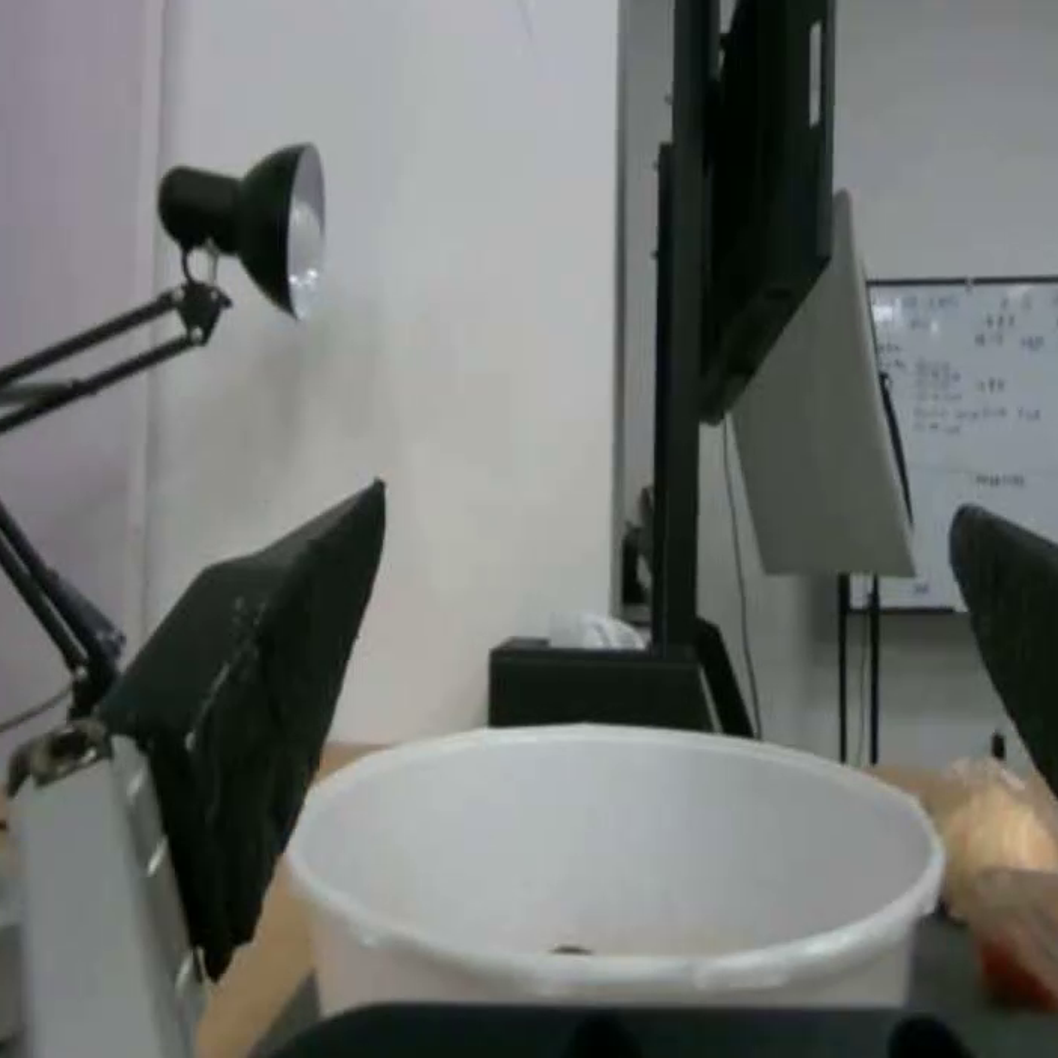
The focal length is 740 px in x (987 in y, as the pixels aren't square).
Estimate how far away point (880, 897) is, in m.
0.271
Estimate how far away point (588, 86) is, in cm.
82.6
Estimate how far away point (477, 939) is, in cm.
33.3
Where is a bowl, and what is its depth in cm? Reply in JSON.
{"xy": [609, 859], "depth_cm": 36.5}
